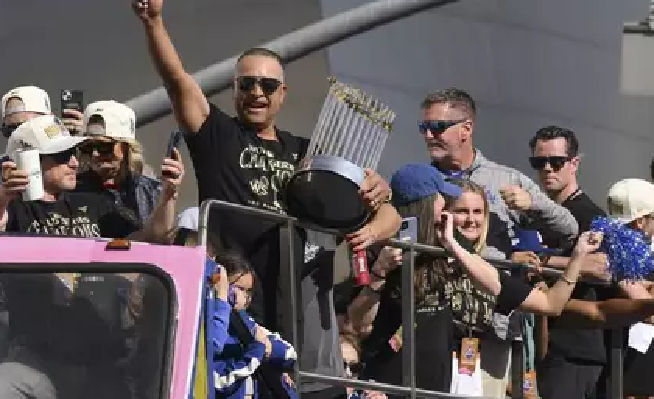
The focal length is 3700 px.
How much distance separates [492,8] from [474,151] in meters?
34.0

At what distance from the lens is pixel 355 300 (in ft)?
50.0

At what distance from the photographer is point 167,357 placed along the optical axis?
11.9 metres

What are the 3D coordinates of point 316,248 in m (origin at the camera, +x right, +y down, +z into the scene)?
(-0.04, 0.19, 14.07)

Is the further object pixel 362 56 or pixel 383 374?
pixel 362 56

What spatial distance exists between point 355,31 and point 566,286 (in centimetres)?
1601

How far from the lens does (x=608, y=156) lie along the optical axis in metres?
55.3

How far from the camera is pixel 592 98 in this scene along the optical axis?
5440cm

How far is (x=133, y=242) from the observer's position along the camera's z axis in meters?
12.3

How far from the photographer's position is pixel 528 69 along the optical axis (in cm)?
5261

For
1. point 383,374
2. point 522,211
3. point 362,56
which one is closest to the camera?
point 383,374

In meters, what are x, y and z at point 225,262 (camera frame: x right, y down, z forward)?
(-0.37, 0.23, 13.24)

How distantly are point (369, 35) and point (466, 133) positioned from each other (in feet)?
101

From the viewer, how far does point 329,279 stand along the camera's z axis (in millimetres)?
14035

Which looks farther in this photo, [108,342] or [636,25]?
[636,25]

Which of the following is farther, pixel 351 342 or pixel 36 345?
pixel 351 342

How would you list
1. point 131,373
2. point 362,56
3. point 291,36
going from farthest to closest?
point 362,56
point 291,36
point 131,373

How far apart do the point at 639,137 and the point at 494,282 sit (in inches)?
1649

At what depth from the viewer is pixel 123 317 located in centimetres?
1216

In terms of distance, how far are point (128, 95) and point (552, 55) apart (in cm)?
777

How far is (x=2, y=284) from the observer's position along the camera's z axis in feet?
40.3

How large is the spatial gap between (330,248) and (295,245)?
669 millimetres

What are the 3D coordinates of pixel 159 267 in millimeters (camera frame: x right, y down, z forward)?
(-550, 223, 12147)
